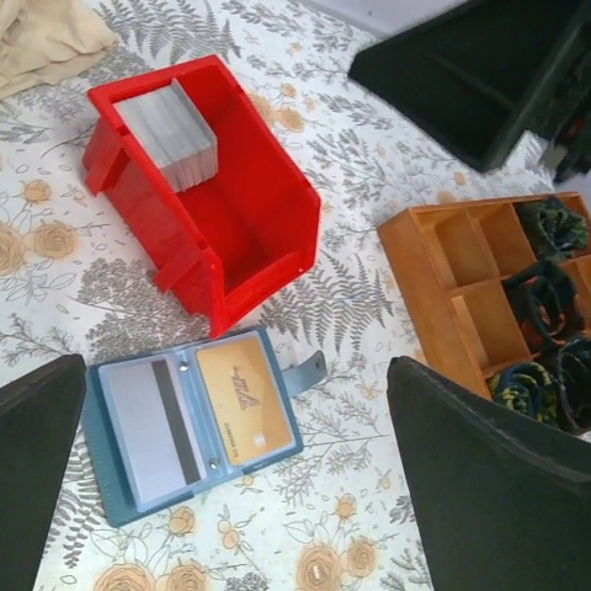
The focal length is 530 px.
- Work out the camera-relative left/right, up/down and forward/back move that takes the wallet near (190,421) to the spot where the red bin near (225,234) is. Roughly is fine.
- 2cm right / 14cm up / 8cm forward
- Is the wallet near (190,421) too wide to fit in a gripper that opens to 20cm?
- nope
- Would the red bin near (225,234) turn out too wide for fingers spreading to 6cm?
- yep
